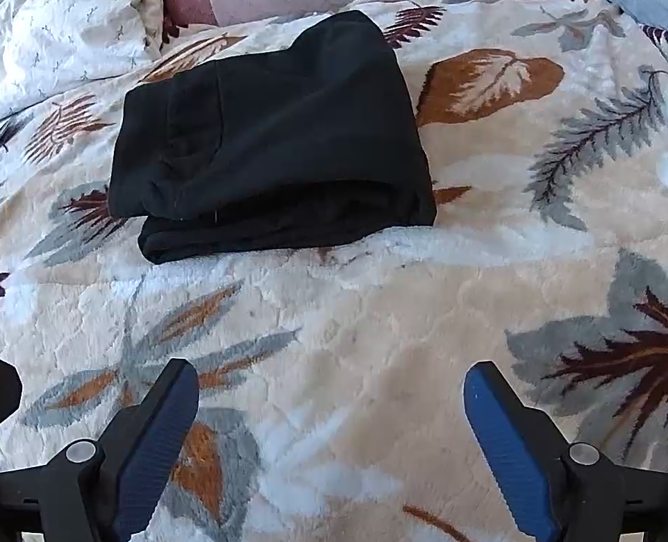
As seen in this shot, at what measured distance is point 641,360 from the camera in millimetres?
160

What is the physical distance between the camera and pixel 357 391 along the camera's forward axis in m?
0.18

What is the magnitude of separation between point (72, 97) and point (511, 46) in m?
0.56

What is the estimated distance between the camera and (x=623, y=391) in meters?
0.15

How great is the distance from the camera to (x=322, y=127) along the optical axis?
0.681 feet

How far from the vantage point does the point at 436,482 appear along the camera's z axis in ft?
0.50

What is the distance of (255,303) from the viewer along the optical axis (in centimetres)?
22.2

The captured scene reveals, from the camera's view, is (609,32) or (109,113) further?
(109,113)

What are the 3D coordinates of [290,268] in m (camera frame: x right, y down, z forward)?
(-0.024, -0.001, 0.233)

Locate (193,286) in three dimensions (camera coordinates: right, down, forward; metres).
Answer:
(-0.082, 0.010, 0.239)

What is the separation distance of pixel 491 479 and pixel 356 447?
0.06 metres

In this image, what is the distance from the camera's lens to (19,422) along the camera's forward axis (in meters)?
0.19

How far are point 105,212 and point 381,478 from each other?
0.918ft

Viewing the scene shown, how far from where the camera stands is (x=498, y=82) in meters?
0.32

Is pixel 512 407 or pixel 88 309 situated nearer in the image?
pixel 512 407

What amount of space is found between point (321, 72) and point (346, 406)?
20.2 cm

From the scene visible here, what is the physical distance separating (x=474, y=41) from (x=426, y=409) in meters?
0.37

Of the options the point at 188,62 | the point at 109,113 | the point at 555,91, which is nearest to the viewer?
the point at 555,91

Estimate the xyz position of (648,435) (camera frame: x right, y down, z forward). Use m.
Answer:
(0.137, 0.074, 0.139)

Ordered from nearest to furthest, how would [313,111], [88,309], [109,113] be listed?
[313,111]
[88,309]
[109,113]

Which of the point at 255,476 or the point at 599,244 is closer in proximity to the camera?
the point at 255,476

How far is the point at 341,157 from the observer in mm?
196

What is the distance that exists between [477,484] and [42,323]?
273 mm
